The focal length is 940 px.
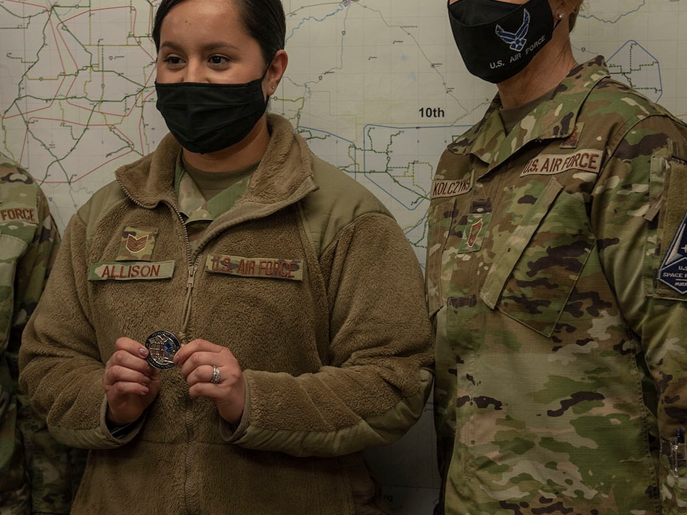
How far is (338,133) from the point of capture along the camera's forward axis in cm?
209

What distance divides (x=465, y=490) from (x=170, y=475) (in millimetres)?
489

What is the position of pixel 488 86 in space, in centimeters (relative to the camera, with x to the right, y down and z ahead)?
(30, -36, 208)

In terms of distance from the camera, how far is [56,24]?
6.84ft

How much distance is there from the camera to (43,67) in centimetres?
209

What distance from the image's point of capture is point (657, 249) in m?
1.43

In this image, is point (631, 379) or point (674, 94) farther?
point (674, 94)

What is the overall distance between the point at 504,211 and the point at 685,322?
1.03 ft

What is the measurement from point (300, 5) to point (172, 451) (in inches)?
40.6

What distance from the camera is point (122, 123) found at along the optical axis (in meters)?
2.09

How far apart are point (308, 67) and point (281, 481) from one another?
3.07ft

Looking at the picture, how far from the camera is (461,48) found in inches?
64.0

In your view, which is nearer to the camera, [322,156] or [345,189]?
[345,189]

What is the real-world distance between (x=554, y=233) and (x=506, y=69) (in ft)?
0.98

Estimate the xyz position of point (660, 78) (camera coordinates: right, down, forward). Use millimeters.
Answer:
(650, -373, 2082)

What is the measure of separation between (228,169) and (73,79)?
0.63 meters

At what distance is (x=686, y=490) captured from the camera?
1441mm

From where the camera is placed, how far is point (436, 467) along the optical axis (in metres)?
2.11

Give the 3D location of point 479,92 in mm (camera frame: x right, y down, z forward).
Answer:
(285, -354, 2082)

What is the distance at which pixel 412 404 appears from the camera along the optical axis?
5.23ft

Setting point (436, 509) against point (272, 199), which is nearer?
point (272, 199)
